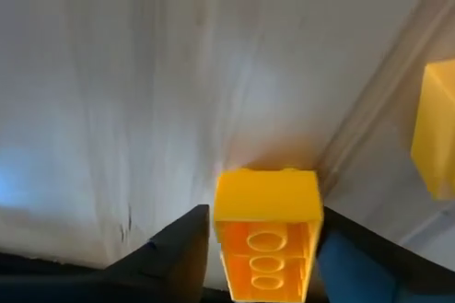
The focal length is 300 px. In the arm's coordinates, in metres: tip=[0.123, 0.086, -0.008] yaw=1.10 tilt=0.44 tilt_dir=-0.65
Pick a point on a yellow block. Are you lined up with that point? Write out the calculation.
Yellow block: pixel (265, 199)
Going straight down, the gripper lands at: (265, 220)
Offset right in the picture ≈ -0.002 m
Offset up in the picture ≈ 0.019 m
Picture right, in the arm's axes = (cos(yaw), sin(yaw)) = (cos(1.10), sin(1.10)) = (0.454, 0.891)
Picture up, in the arm's axes = (-sin(yaw), cos(yaw)) = (-0.891, 0.454)
Move = offset right × picture right + offset up × picture up = -0.002 × (0.454, 0.891) + 0.019 × (-0.891, 0.454) = (-0.018, 0.007) m
New position = tip + move = (0.123, 0.086) + (-0.018, 0.007) = (0.105, 0.093) m
Length of the move = √((-0.018)² + 0.007²) = 0.019 m
Lined up (within 0.02 m)? 0.019 < 0.02, so yes
